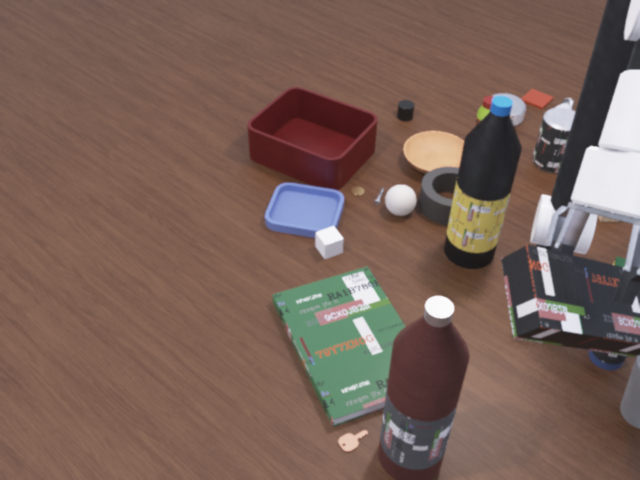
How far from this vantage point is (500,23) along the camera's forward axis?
187.4 centimetres

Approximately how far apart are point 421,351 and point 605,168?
26.9cm

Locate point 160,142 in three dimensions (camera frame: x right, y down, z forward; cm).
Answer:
(-32.9, -20.1, 149.0)

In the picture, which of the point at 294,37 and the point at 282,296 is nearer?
the point at 282,296

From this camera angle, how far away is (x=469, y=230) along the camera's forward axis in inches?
46.70

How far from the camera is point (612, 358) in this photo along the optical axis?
3.533 ft

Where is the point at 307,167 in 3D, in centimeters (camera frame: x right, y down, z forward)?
(-2.4, -13.8, 137.4)

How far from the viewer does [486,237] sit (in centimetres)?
119.3

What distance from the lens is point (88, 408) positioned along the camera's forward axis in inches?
40.83

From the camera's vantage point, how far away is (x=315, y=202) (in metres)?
1.358

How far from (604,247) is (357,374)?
1.761ft

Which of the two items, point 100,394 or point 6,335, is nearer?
point 100,394

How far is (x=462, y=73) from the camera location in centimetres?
169.7

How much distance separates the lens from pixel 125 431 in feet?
3.318

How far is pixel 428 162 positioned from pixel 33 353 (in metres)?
0.809

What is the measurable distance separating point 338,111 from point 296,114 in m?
0.109

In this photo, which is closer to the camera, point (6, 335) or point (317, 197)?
point (6, 335)
